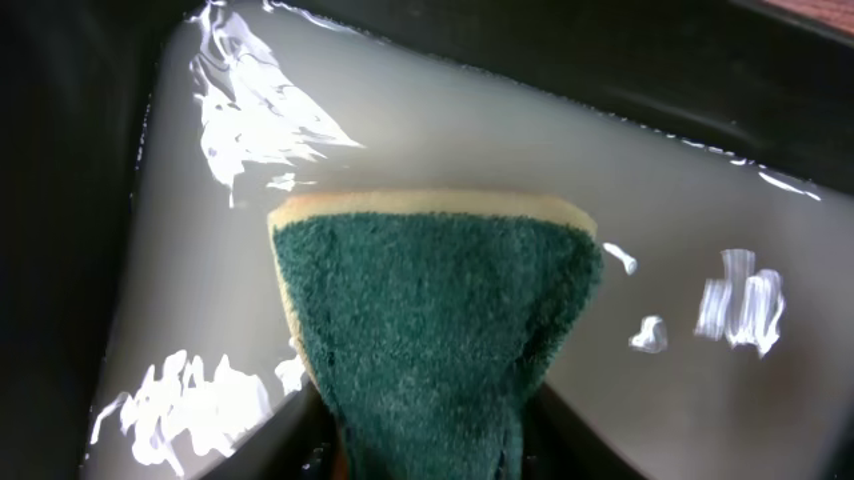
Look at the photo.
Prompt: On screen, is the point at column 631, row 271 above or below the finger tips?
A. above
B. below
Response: A

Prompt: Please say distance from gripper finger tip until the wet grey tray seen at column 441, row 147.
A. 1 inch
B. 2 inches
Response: B

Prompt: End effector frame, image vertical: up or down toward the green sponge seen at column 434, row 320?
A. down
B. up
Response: B

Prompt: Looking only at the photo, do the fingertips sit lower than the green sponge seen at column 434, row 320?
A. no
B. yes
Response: B

